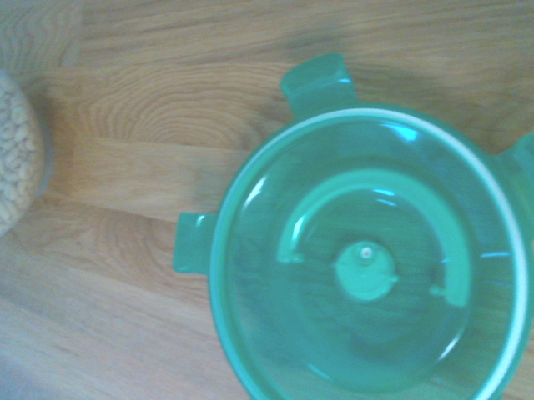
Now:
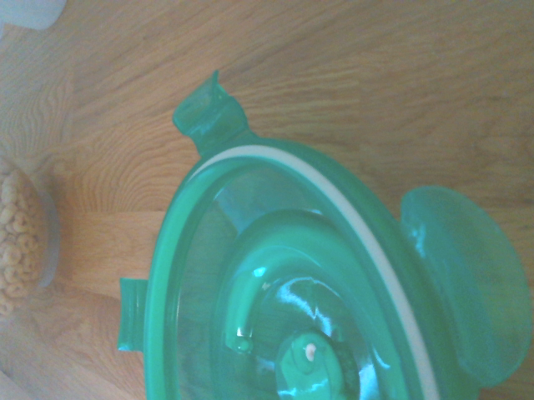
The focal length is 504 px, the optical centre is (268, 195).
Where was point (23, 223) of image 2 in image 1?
[34, 142]
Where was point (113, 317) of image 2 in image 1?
[125, 228]
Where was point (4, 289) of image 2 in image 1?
[15, 201]
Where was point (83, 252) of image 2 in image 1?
[88, 171]
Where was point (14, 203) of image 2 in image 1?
[26, 123]
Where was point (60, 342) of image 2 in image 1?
[50, 249]
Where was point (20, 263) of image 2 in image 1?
[31, 178]
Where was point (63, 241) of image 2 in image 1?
[59, 160]
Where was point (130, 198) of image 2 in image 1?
[153, 131]
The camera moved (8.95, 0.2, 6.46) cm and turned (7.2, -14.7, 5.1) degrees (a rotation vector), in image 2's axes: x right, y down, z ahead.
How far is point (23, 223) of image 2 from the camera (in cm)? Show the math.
Match in image 1: (34, 142)
Lens distortion: small
With the camera's turn undone = (34, 142) rotated by (-7.2, 14.7, -5.1) degrees = (177, 221)
Parallax in x = 177 - 23 = 154 px
Pixels from centre = 177 - 268 = -91 px
Depth = (focal length × move right - pixels from centre × move ahead) / parallax = (504 × 8.95 - (-91) × 6.46) / 154 = (4510.8 - (-587.86)) / 154 = 5098.66 / 154 = 33.1 cm
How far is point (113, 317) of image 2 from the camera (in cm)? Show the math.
Match in image 1: (125, 228)
Lens distortion: small
With the camera's turn undone = (125, 228) rotated by (-7.2, 14.7, -5.1) degrees = (263, 297)
Parallax in x = 263 - 113 = 150 px
Pixels from centre = 263 - 268 = -5 px
Depth = (focal length × move right - pixels from centre × move ahead) / parallax = (504 × 8.95 - (-5) × 6.46) / 150 = (4510.8 - (-32.3)) / 150 = 4543.1 / 150 = 30.3 cm
